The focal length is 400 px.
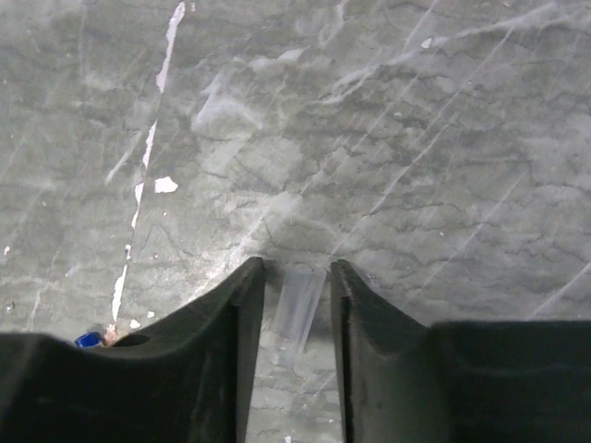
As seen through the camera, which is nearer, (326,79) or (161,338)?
(161,338)

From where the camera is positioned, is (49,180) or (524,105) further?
(49,180)

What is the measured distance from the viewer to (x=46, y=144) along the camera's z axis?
0.154 metres

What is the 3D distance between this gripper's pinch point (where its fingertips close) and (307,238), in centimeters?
1.2

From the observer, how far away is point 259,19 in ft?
0.445

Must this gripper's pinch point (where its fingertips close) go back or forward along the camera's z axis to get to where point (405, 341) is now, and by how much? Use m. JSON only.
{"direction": "back", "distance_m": 0.079}

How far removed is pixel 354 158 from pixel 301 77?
34 millimetres

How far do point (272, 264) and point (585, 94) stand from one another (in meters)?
0.125

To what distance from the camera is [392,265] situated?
150 mm

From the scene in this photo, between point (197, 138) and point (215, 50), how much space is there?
0.103 feet

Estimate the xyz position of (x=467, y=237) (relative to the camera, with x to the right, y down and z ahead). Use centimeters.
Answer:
(6.3, 0.6, 14.4)

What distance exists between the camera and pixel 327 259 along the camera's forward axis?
5.98 inches

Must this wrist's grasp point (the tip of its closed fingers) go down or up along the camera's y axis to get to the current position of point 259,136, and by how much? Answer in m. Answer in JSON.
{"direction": "up", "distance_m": 0.049}

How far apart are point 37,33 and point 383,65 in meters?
0.123

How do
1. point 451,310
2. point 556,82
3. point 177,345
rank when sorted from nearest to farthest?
1. point 177,345
2. point 556,82
3. point 451,310

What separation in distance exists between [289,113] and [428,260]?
7.4 cm

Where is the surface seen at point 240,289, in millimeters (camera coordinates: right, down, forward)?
(-15, 19, 114)

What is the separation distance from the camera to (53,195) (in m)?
0.158

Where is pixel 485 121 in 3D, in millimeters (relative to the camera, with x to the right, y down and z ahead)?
(66, -35, 135)

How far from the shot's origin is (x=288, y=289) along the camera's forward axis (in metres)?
0.156

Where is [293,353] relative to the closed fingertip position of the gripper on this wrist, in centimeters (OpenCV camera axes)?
(-0.2, 3.6, 1.3)

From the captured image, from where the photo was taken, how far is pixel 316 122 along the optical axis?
5.56 inches

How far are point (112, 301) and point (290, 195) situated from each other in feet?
0.282

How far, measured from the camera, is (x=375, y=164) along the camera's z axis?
0.142m

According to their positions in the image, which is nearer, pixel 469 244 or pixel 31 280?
pixel 469 244

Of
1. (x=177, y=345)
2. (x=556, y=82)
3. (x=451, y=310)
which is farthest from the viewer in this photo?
(x=451, y=310)

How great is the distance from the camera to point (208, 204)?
152 mm
